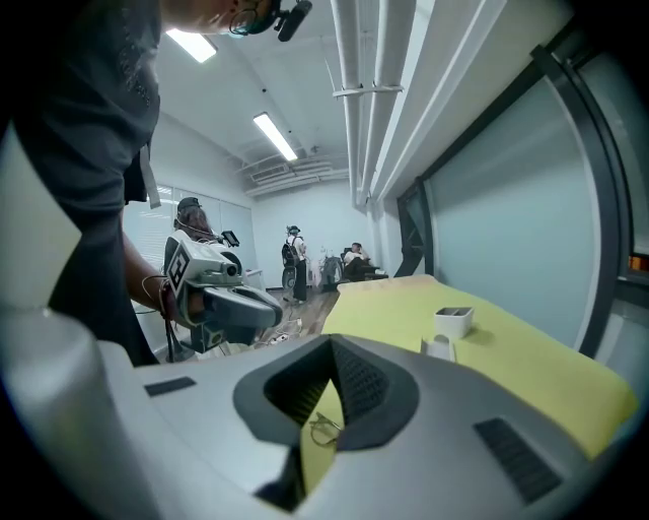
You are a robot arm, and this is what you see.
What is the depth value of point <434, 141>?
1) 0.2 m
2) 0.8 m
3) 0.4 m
2
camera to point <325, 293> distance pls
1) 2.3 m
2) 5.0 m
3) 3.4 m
3
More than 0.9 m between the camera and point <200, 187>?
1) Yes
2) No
1
